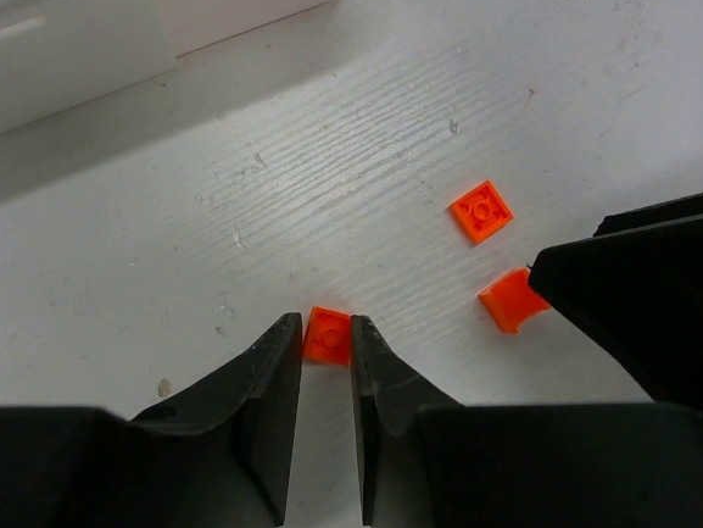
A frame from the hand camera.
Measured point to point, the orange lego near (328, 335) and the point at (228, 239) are 4.5 centimeters apart.
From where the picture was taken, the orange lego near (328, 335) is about 15.2 centimeters away.
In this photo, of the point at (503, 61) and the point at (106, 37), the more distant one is the point at (503, 61).
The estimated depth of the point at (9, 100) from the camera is 13.2 centimeters.
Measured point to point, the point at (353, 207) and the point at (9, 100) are 10.3 centimeters apart.
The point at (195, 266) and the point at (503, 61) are 12.9 centimeters apart.
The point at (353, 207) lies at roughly 16.0 centimeters from the camera.
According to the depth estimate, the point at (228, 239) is 15.4 centimeters from the camera.
